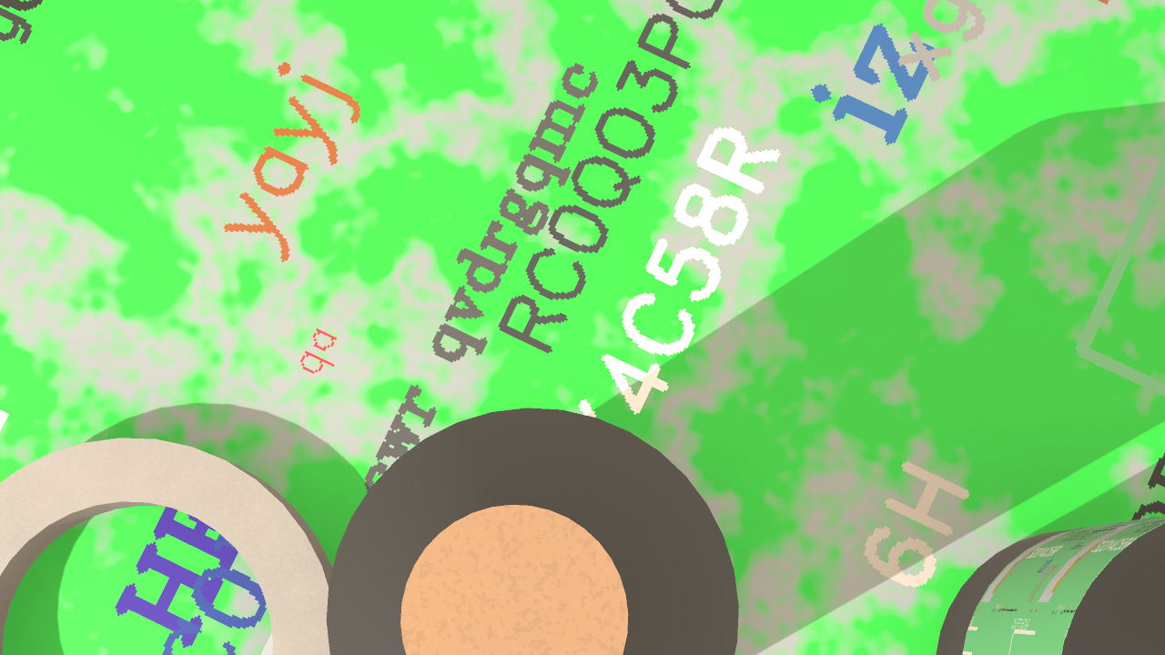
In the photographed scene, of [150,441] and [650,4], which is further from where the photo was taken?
[650,4]

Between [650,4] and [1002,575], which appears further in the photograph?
[650,4]

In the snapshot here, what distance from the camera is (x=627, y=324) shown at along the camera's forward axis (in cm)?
59.5

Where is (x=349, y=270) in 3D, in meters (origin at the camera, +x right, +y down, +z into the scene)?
(-0.064, -0.016, 0.596)

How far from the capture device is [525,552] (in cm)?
28.7

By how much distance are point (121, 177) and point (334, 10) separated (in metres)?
0.07

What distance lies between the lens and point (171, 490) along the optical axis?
0.56 meters

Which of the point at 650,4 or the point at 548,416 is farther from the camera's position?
the point at 650,4

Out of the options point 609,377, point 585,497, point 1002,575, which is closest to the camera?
point 585,497

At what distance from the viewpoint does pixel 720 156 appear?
600 mm

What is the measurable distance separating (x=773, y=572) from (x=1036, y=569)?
0.10 metres

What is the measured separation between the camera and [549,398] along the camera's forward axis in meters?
0.59

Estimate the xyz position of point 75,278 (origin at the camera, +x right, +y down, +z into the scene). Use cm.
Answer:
(-13.9, -1.3, 59.6)

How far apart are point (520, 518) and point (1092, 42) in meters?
0.37

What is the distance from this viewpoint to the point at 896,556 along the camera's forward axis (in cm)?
58.7

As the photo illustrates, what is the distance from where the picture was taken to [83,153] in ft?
1.97

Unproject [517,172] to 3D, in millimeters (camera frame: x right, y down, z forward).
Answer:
(-18, -43, 600)

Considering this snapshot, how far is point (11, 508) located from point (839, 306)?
0.23m

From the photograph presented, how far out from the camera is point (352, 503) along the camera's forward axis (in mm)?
588

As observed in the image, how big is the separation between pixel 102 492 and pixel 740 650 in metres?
0.17

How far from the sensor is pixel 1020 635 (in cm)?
47.9

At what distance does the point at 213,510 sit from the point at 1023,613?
210mm

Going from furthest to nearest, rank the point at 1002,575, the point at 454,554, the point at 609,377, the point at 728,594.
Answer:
the point at 609,377 > the point at 1002,575 > the point at 728,594 > the point at 454,554
